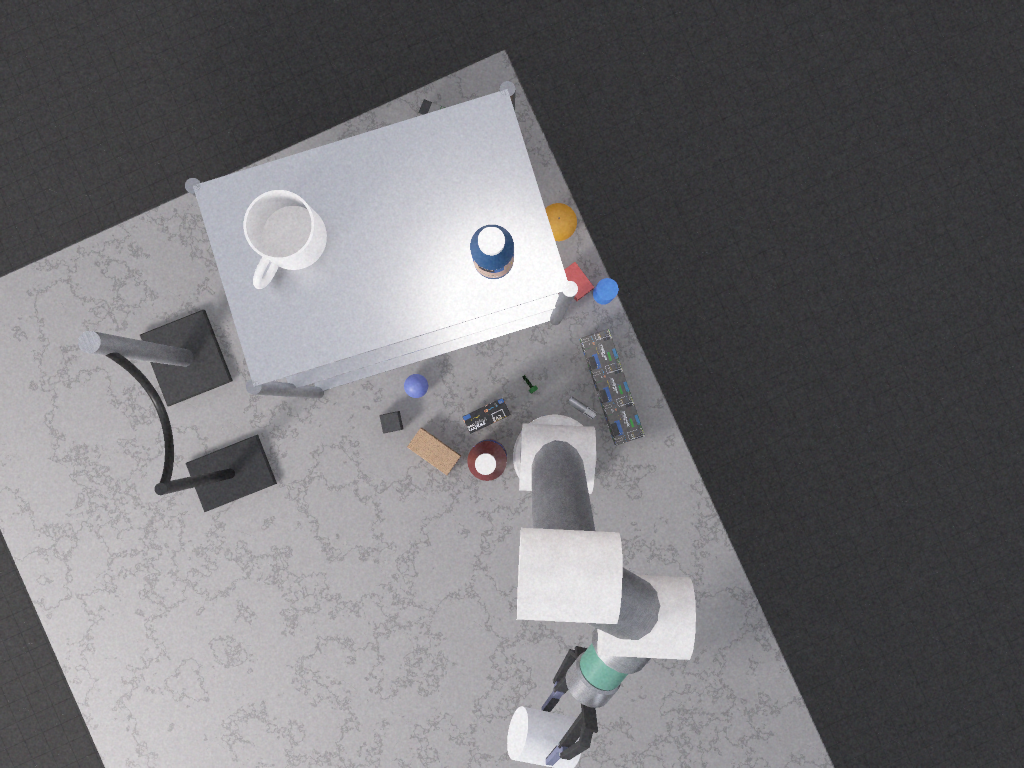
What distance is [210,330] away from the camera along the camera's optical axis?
1.685 meters

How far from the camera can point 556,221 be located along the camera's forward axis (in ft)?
5.403

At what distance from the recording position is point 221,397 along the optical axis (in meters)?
1.696

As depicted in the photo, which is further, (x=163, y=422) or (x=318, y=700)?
(x=318, y=700)

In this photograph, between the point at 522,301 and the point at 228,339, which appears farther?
the point at 228,339

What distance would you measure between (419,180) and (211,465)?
67.3 centimetres

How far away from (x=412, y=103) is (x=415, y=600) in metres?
0.828

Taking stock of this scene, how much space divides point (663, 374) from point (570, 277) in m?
0.806

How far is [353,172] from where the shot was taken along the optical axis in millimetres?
1280

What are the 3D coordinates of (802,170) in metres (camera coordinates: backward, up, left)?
(-2.430, 0.508, -0.692)

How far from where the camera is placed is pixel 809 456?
2412mm

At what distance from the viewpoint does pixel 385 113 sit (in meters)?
1.709

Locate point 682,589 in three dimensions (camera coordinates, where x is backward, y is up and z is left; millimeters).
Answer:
(-1271, -256, -212)

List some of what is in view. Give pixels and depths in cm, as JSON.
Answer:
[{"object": "battery", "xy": [582, 408], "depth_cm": 168.1}, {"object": "box", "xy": [486, 415], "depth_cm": 161.2}]

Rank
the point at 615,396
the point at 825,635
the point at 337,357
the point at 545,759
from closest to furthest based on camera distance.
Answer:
the point at 337,357
the point at 545,759
the point at 615,396
the point at 825,635

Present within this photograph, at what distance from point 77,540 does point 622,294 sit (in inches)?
51.67

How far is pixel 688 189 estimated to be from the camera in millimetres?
2429

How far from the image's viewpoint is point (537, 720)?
1.445m
